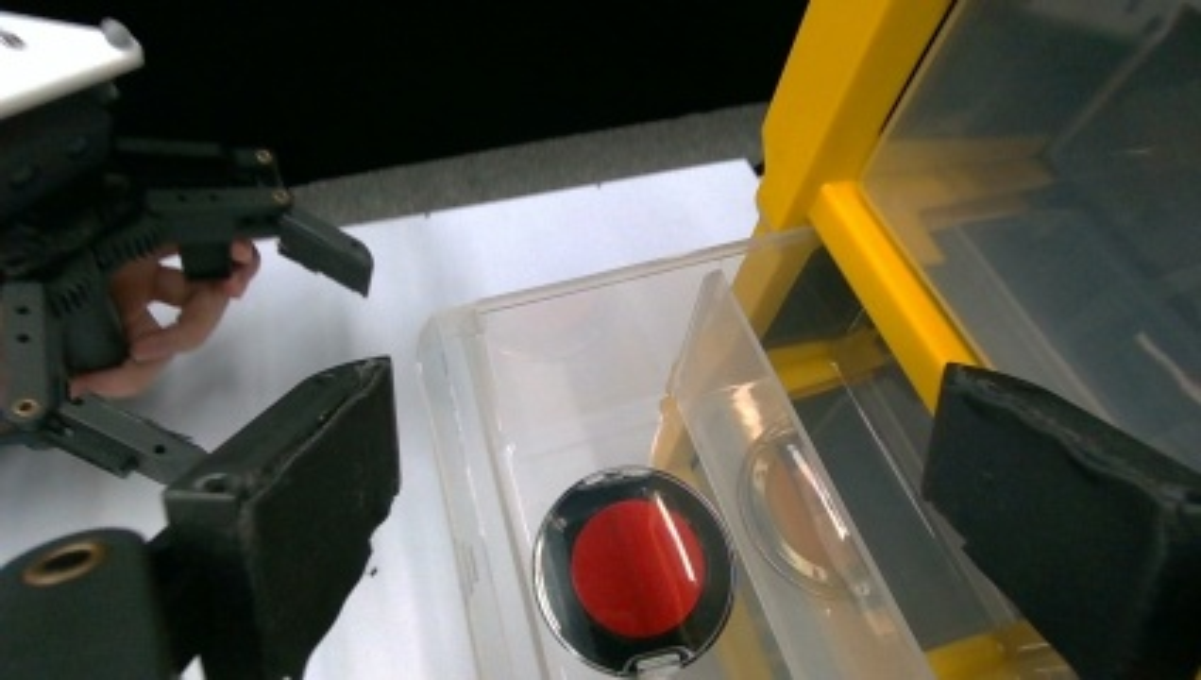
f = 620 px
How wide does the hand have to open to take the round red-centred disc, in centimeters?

4.1 cm

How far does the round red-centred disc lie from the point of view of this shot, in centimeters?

19.0 cm

